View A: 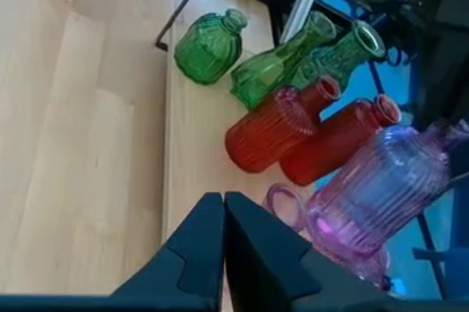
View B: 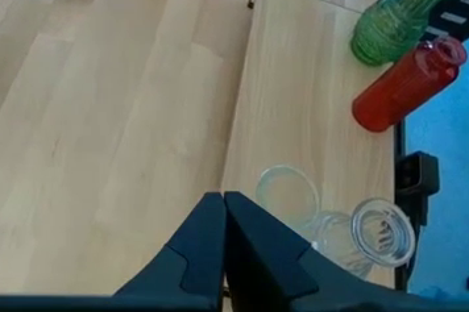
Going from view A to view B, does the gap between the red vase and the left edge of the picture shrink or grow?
Grow.
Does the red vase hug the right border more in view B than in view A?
Yes.
